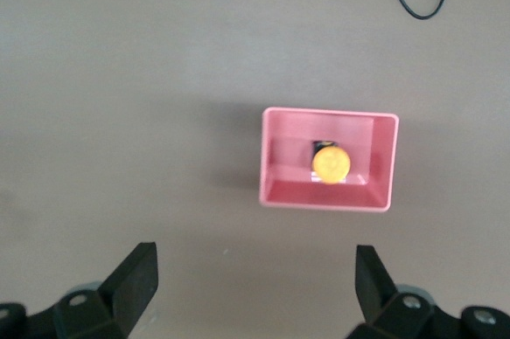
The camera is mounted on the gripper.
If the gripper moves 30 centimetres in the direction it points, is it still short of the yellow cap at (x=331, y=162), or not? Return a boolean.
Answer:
false
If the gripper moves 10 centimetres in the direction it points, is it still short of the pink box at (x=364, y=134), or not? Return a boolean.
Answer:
true
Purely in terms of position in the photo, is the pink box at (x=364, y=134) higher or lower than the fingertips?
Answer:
higher
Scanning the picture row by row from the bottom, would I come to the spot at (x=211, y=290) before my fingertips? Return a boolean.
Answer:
true
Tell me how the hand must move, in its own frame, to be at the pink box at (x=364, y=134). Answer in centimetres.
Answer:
right by 11.8, up by 2.4 and forward by 27.2
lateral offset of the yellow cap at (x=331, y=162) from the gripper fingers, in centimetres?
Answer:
right by 6.3
